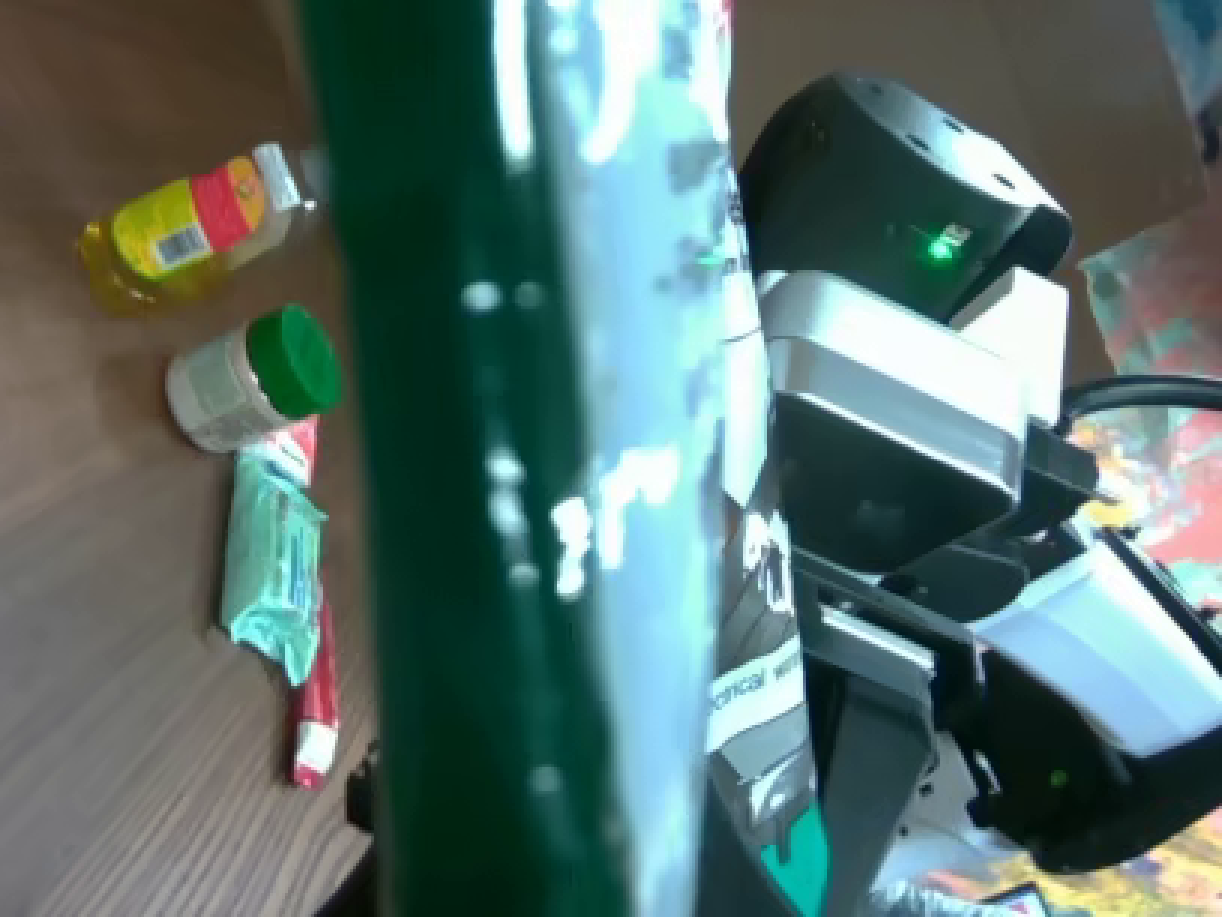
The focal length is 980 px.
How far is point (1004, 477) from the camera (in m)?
0.143
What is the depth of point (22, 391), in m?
0.446
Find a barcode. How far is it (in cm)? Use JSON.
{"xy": [181, 244], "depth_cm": 52.2}
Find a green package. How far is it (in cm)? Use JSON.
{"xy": [274, 543], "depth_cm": 56.7}
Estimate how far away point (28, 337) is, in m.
0.464
